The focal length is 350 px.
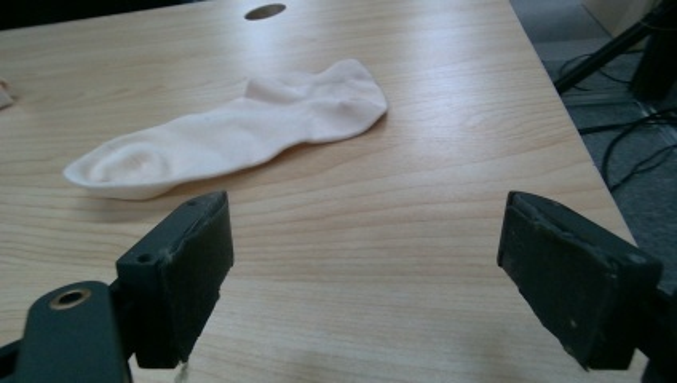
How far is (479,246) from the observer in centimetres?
13.8

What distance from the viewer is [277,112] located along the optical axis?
9.07 inches

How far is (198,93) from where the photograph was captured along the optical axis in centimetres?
28.1

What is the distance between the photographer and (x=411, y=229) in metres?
0.15

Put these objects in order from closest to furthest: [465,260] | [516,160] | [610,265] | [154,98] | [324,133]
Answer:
1. [610,265]
2. [465,260]
3. [516,160]
4. [324,133]
5. [154,98]

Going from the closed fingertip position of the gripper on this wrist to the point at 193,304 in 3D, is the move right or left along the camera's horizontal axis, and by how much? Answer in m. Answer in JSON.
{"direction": "left", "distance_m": 0.040}

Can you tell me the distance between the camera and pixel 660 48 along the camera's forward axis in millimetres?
1060

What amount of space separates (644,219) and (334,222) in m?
1.01

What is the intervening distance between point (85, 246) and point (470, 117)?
0.714ft

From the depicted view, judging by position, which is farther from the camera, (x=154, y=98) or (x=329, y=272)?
(x=154, y=98)

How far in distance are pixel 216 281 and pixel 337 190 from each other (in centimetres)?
9.6

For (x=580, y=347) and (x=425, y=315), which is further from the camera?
(x=425, y=315)

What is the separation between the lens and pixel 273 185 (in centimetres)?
18.5

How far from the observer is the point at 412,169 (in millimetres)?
175

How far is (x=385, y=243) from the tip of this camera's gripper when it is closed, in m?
0.04

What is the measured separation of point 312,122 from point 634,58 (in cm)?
168.7

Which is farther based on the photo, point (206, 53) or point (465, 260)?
point (206, 53)

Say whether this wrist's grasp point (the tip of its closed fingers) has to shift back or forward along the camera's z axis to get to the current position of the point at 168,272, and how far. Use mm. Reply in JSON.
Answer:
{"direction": "back", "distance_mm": 48}

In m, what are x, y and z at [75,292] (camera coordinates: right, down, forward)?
(-0.048, 0.018, 0.062)

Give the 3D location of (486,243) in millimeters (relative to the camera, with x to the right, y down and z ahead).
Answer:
(59, 21, 139)

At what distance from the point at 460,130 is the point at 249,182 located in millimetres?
119

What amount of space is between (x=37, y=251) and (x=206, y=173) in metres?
0.10

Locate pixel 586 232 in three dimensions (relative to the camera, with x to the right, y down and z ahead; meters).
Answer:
(0.051, 0.008, 0.070)

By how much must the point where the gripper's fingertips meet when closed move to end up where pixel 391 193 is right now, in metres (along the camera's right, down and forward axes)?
(0.017, -0.005, 0.054)

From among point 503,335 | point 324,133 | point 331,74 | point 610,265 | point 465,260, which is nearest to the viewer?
point 610,265

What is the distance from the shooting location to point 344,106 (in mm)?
222

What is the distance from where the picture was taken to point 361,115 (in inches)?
8.43
